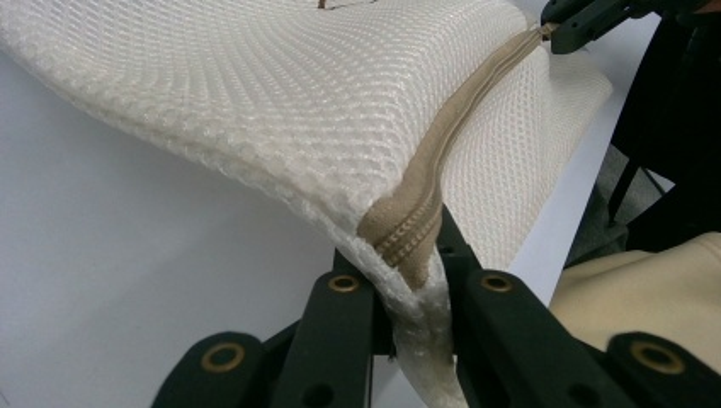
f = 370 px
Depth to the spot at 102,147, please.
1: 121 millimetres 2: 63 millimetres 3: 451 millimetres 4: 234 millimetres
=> 1
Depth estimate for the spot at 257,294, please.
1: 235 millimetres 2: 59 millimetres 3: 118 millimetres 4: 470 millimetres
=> 3
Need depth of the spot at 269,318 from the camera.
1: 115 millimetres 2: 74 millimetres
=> 1
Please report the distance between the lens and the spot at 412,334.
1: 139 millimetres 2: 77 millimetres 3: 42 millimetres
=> 2
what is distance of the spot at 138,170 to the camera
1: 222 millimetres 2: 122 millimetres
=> 2
